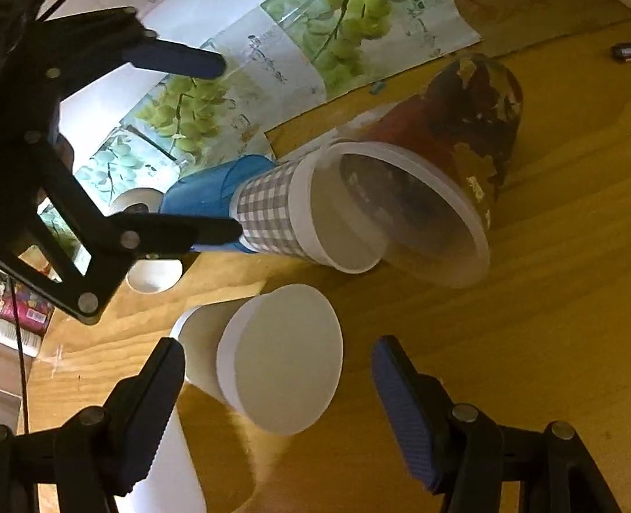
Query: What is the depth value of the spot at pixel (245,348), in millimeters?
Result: 145 millimeters
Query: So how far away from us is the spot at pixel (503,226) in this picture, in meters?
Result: 0.18 meters
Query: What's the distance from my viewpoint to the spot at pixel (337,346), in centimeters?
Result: 19 centimeters
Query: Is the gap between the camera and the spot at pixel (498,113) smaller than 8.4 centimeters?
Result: no
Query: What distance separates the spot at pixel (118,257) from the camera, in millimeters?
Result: 116 millimeters
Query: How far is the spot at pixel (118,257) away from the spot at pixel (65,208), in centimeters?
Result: 3 centimeters
